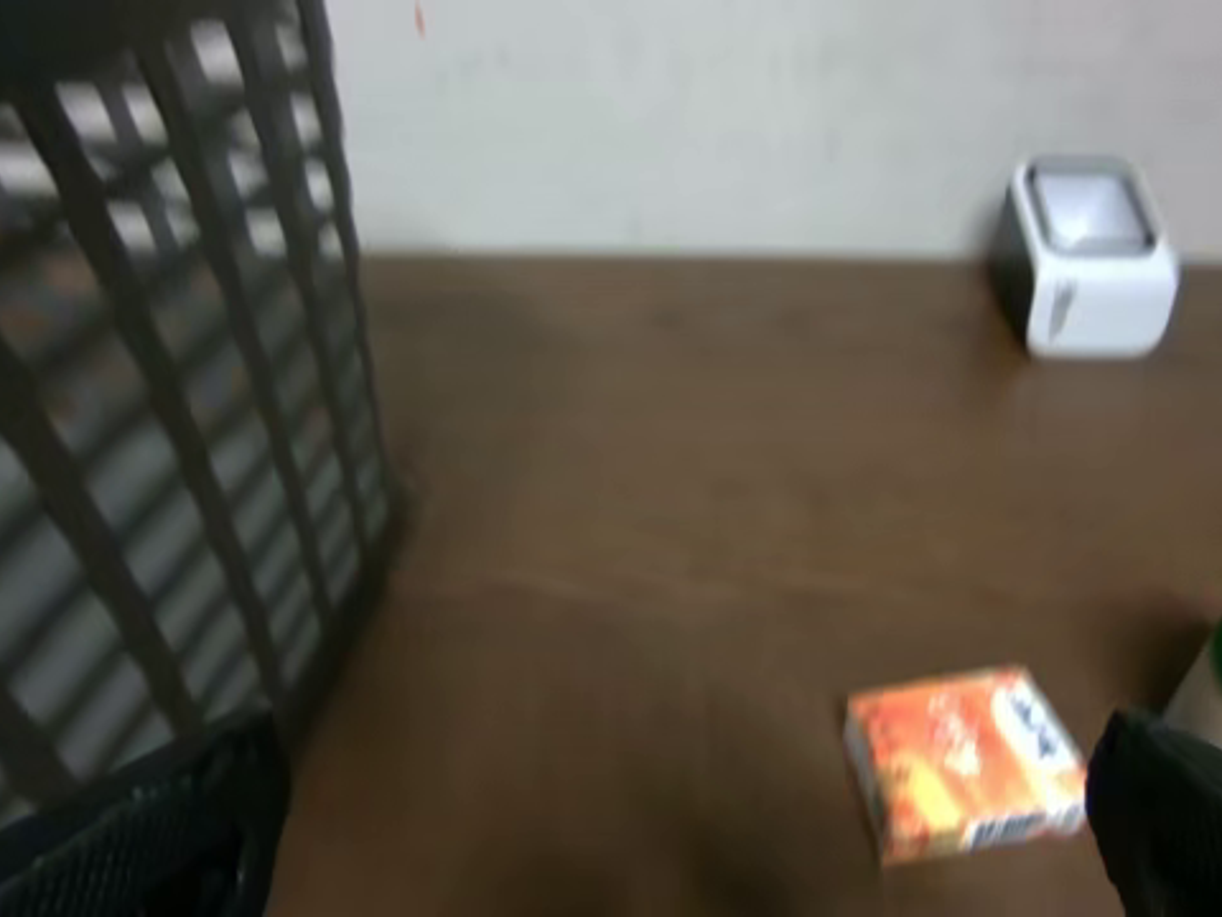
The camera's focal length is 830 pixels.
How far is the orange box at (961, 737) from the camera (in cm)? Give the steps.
Actual size: about 5.8 cm
Opposite edges: (951, 675), (979, 846)
Size in pixels = sqrt((979 - 951)^2 + (846 - 675)^2) = 173 px
Distance = focal length * actual size / size in pixels = 830 * 5.8 / 173 = 27.8 cm
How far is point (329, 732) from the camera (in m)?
0.323
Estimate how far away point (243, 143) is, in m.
0.220
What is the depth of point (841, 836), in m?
0.292
